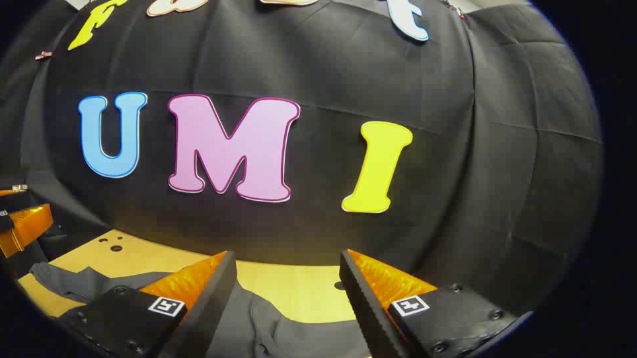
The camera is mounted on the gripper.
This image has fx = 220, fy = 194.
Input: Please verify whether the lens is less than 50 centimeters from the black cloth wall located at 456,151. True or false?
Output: false
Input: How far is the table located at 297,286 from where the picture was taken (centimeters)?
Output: 60.1
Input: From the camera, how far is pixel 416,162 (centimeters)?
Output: 63.3
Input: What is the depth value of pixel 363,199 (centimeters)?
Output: 63.1
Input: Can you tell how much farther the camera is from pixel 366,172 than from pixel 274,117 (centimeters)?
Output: 10.5
